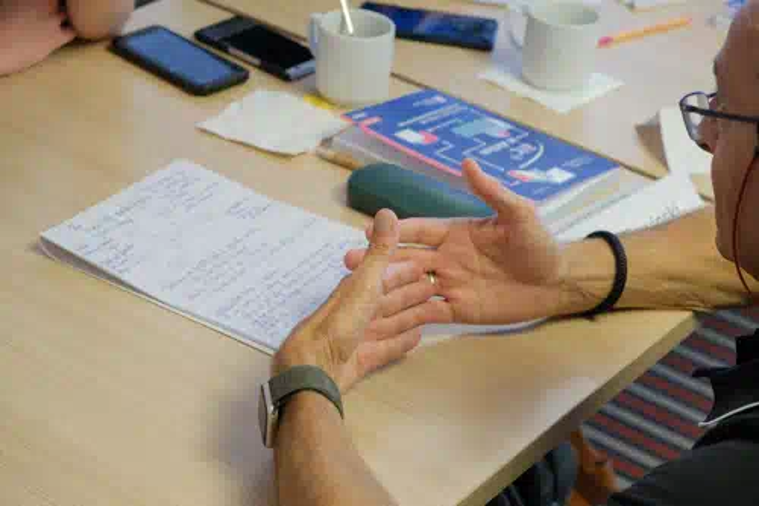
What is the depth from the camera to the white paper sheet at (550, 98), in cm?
140.2
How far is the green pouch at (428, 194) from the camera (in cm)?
106.2
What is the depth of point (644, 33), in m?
1.623
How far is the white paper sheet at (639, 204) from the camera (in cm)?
115.1
